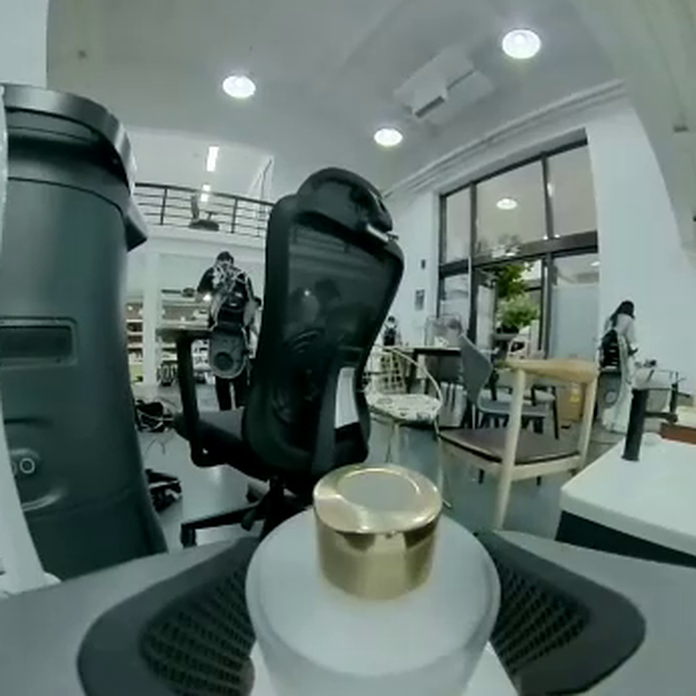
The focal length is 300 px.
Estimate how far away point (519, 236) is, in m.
4.765
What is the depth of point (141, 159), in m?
3.432
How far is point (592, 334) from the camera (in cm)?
400.1
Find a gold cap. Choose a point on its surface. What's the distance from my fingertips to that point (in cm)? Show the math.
Where the fingertips would meet: at (395, 533), depth ≈ 11.0 cm
Gold cap: at (373, 513), depth ≈ 6.3 cm
Forward = object depth - fingertip depth = 6.3 - 11.0 = -4.7 cm
Right of the fingertips ≈ -0.8 cm
Down from the fingertips ≈ -2.8 cm
Straight-line distance = √(forward² + right² + down²) = √((-4.7)² + (-0.8)² + (-2.8)²) = 5.5 cm
